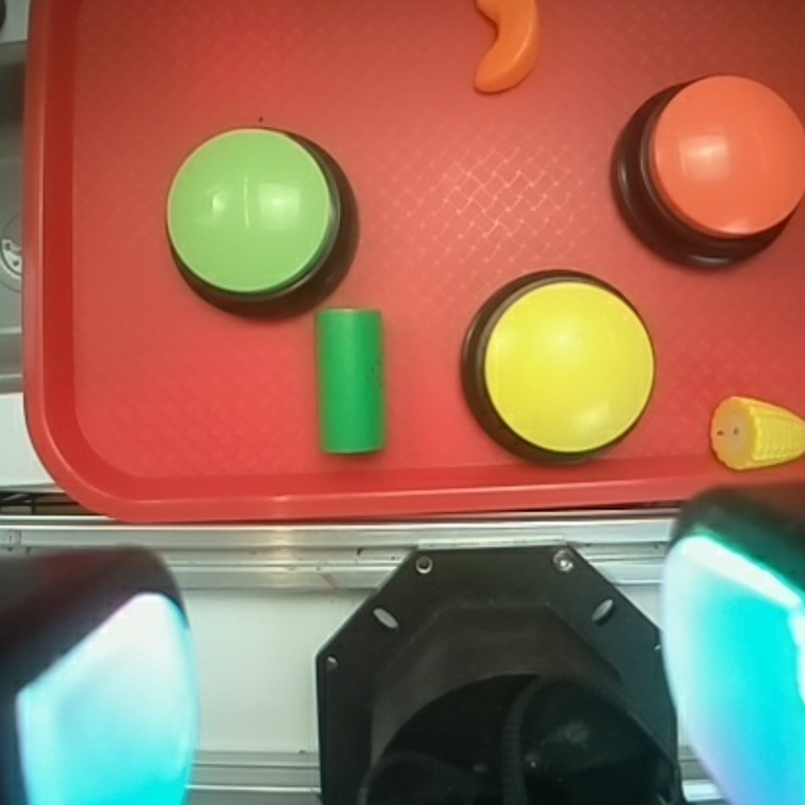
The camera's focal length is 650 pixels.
**Question:** If the picture were reflected across its vertical centre line, is the yellow button located at 561,368 then to the left or right of the orange button located at 721,163?
A) left
B) right
**Answer:** B) right

**Question:** If the orange button located at 721,163 were packed so it is in the same image column as the green cylinder located at 352,380, would that mean pushing it right?
A) yes
B) no
**Answer:** B) no

**Question:** Sweeping your gaze down the frame from its upper edge, which would you notice first, the small glossy orange crescent located at 507,28 or the pale green button located at 253,219?
A) the pale green button
B) the small glossy orange crescent
**Answer:** B) the small glossy orange crescent

**Question:** In the camera view, does sliding the small glossy orange crescent located at 507,28 away from the green cylinder located at 352,380 mean moving it right or left?
A) right
B) left
**Answer:** A) right

**Question:** If the camera rolled a half turn around its lens axis, which side of the image would the pale green button located at 253,219 be on, right or left?
A) left
B) right
**Answer:** B) right

**Question:** Is it true or false that the pale green button located at 253,219 lies on the side of the yellow button located at 561,368 opposite the left?
A) false
B) true
**Answer:** A) false

